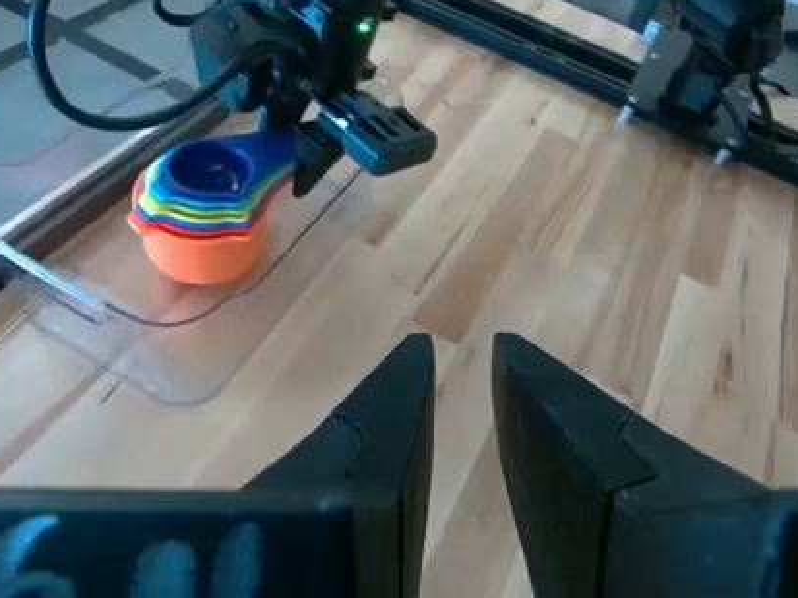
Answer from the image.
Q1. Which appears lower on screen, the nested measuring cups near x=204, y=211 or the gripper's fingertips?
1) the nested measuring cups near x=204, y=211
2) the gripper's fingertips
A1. 2

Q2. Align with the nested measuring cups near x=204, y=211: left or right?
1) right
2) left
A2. 2

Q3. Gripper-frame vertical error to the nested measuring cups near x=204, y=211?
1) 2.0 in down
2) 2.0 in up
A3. 1

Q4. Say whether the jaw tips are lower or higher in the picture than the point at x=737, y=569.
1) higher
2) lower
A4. 1

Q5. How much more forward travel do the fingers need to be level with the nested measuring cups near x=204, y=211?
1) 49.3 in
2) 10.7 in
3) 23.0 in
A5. 2

